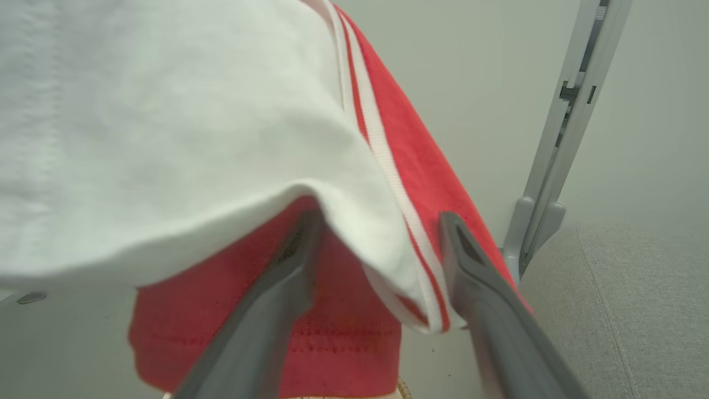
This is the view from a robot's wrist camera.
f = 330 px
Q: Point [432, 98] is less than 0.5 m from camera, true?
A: no
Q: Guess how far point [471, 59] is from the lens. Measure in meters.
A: about 0.664 m
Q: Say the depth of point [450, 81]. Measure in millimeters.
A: about 696 mm
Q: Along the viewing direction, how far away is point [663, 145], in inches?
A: about 23.7 in
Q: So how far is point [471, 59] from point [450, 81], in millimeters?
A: about 58 mm
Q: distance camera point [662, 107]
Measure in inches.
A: about 22.7 in
